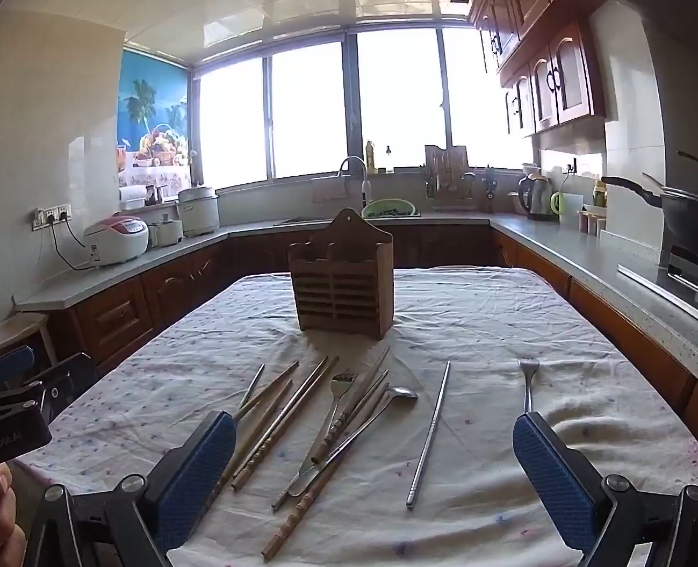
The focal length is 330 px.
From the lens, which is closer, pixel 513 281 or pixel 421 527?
pixel 421 527

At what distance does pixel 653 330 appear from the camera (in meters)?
0.322

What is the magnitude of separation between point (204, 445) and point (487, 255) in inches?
65.28

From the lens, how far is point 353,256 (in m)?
0.519

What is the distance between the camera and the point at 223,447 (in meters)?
0.090

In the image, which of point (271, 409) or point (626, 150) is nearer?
point (271, 409)

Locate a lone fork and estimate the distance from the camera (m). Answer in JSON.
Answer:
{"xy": [527, 384], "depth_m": 0.320}

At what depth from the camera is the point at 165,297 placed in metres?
1.307

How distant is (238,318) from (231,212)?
204.3 cm

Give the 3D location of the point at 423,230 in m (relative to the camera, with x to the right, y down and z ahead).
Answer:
(0.366, -0.268, 1.604)

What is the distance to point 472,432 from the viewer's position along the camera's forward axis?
267 mm

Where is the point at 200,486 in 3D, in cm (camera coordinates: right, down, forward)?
(-4.3, 5.5, 7.3)

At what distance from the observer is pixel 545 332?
1.430ft

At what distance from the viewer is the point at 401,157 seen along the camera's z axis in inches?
87.01

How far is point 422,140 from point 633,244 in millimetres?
1723

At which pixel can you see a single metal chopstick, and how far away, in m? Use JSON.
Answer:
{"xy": [431, 431], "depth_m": 0.276}

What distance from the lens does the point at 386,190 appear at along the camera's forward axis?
2097 mm

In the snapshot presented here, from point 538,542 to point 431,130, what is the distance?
2.402m
